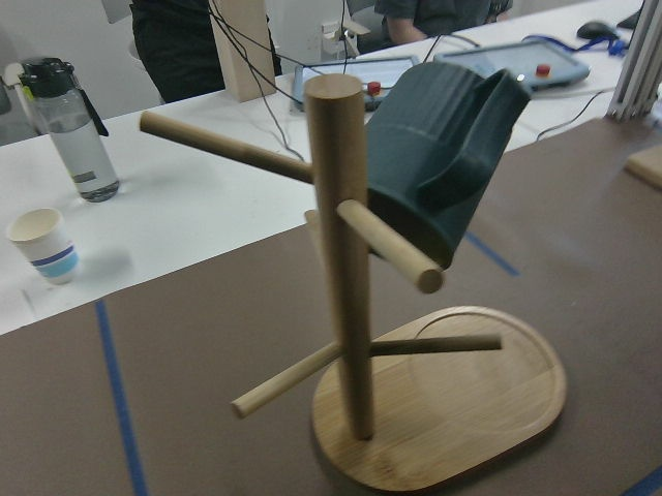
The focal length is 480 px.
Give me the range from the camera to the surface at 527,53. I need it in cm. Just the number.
114.5
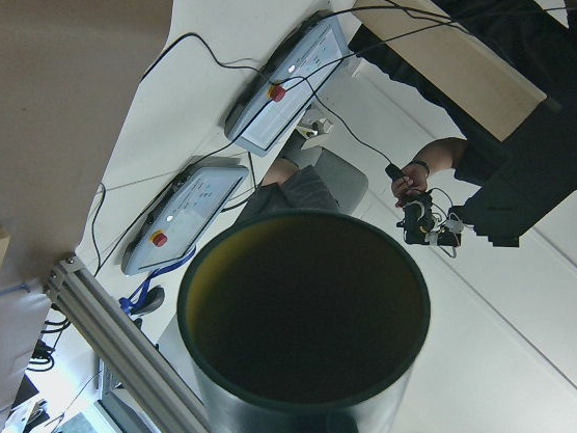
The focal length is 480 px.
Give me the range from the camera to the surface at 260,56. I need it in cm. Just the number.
84.5
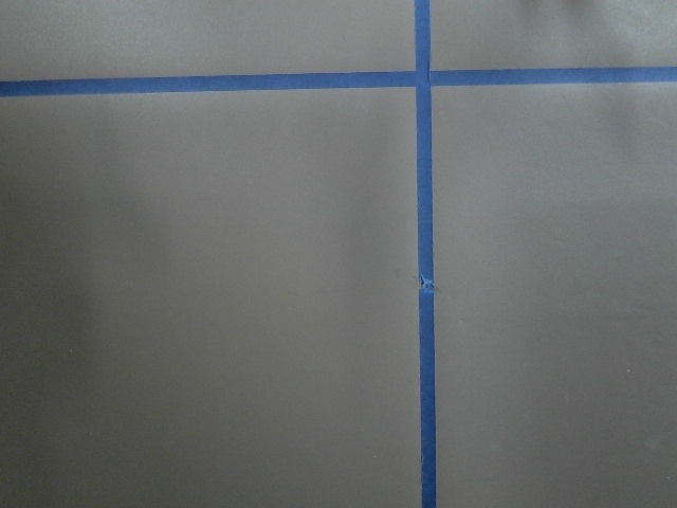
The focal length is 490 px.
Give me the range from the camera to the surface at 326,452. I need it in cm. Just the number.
33.2
